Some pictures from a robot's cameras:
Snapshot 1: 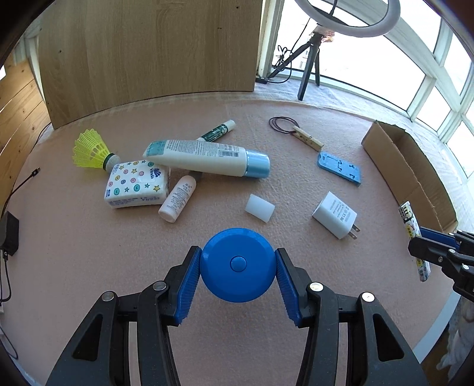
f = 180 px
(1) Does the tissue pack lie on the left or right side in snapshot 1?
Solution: left
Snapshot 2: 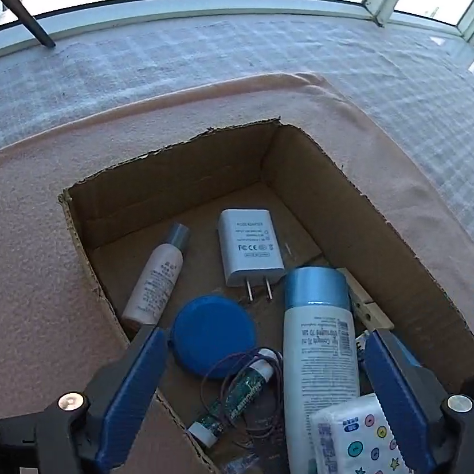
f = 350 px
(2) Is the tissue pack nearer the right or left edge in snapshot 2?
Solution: right
